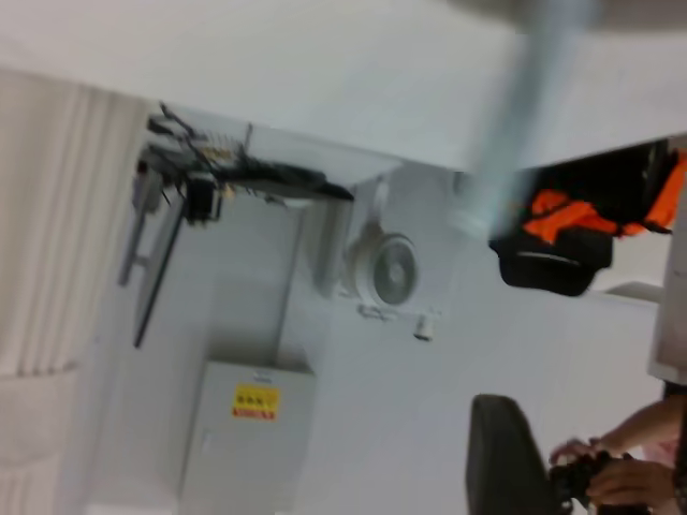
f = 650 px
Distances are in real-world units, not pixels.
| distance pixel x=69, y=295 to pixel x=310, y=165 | 2.1 feet. |
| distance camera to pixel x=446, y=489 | 8.6 feet. |
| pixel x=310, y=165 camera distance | 4.1 feet. |
